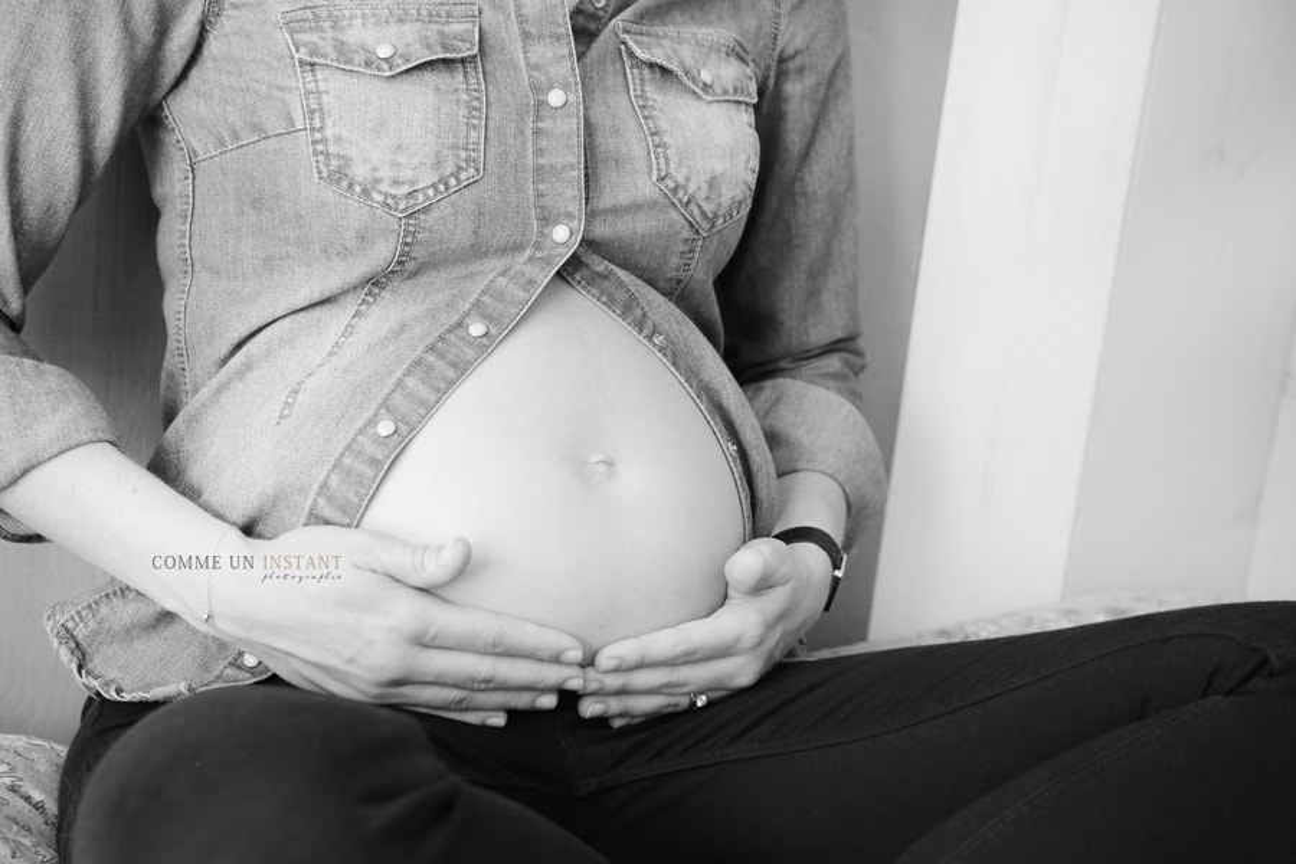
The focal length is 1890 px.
straight-line distance the shirt cuff located at x=822, y=442 to the wristwatch located at x=822, y=545: 0.087m
real length of the shirt chest pocket located at x=696, y=118: 0.105m
the wristwatch located at x=822, y=545 grasp width: 0.025m
